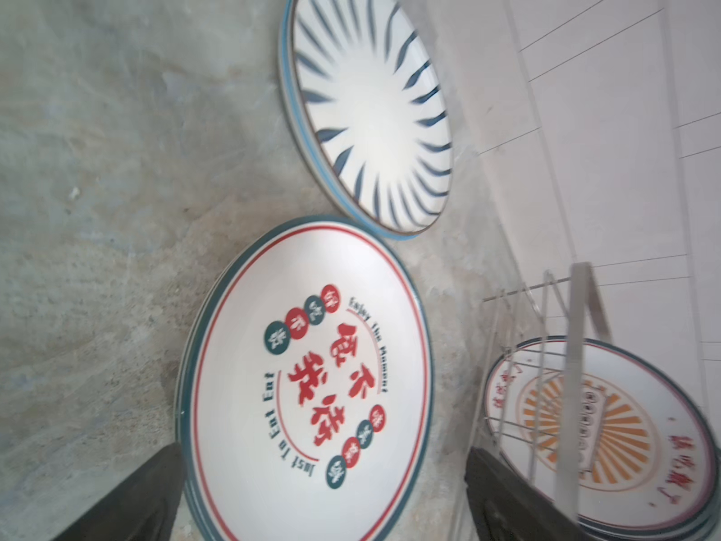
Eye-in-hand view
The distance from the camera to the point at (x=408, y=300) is 0.245 metres.
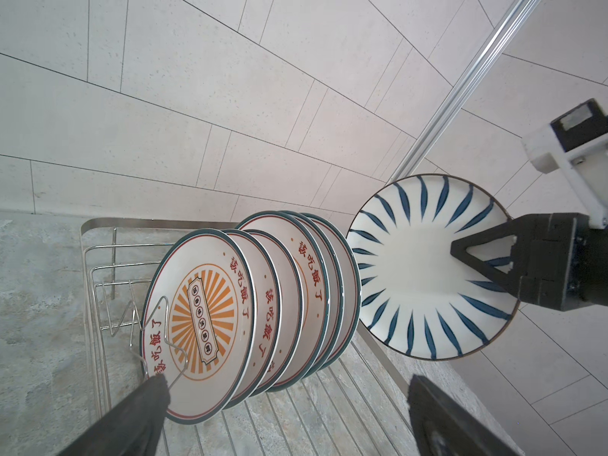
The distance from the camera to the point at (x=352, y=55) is 0.504 metres.
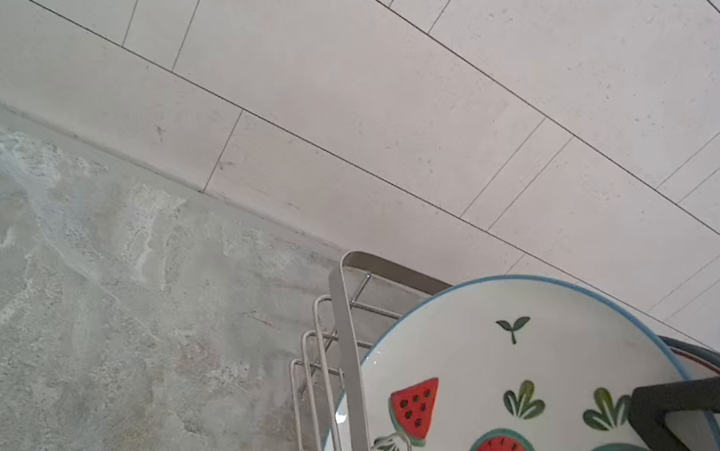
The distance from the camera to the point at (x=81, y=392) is 0.287 metres.
